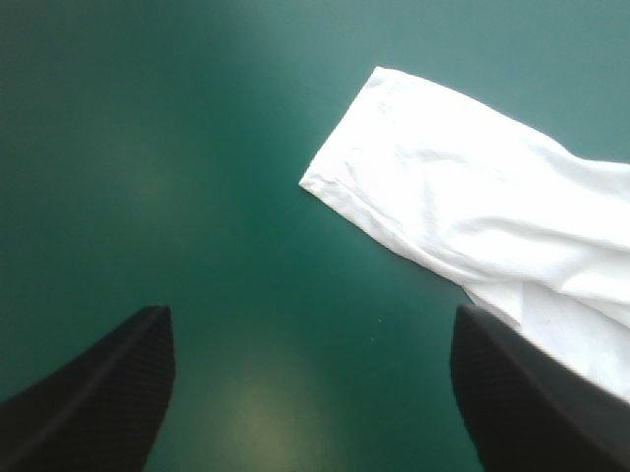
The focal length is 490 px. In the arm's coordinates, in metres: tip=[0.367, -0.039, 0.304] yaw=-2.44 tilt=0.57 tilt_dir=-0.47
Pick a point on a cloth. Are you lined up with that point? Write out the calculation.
Cloth: pixel (471, 194)
Going straight down, the gripper lands at: (392, 304)
Offset right in the picture: about 0.056 m
Offset up in the picture: about 0.073 m
Picture right, in the arm's axes = (cos(yaw), sin(yaw)) = (cos(-2.44), sin(-2.44)) = (-0.764, -0.645)
Picture up, in the arm's axes = (-sin(yaw), cos(yaw)) = (0.645, -0.764)
Move = offset right * picture right + offset up * picture up = 0.056 * (-0.764, -0.645) + 0.073 * (0.645, -0.764) = (0.004, -0.092) m
Goal = tip + move = (0.367, -0.039) + (0.004, -0.092) = (0.371, -0.131) m
Distance to move = sqrt(0.004^2 + (-0.092)^2) = 0.092 m
Lined up (within 0.02 m)? 0.092 >= 0.02, so no
